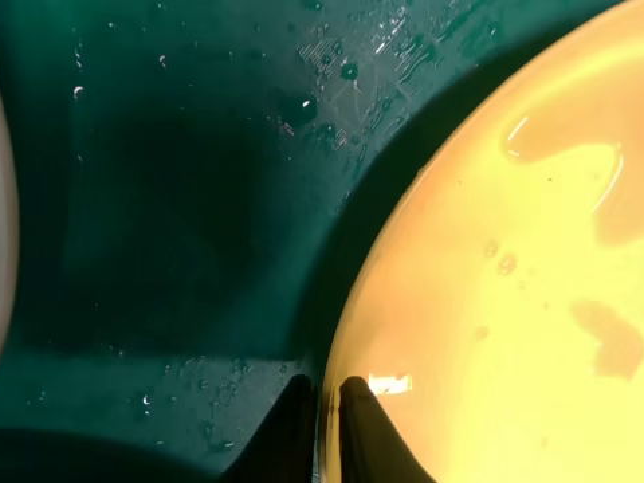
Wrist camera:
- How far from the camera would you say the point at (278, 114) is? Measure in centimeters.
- 9 cm
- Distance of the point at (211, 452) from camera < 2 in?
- No
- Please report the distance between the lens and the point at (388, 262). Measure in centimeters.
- 10 cm
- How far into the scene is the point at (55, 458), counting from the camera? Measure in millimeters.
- 105 mm
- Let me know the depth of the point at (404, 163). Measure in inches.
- 4 in
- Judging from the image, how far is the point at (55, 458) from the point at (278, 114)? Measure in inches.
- 4 in
